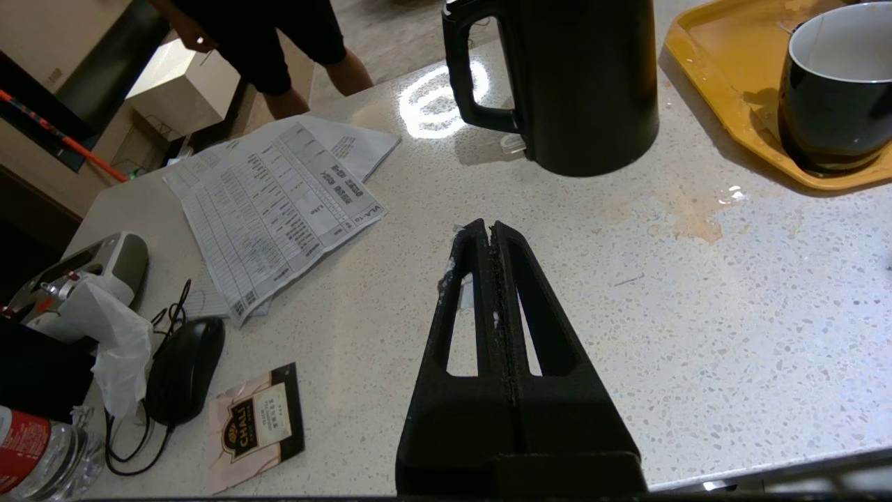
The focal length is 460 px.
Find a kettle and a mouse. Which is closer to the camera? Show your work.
Kettle: pixel (585, 84), depth ≈ 38.4 cm
Mouse: pixel (185, 370), depth ≈ 45.3 cm
Depths: 38.4 < 45.3
Closer to the camera: kettle
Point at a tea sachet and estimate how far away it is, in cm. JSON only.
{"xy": [254, 426], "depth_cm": 41.7}
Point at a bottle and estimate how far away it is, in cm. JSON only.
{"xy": [35, 453], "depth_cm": 40.9}
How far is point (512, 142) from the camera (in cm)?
52.1
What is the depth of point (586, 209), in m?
0.433
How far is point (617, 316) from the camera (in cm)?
36.2
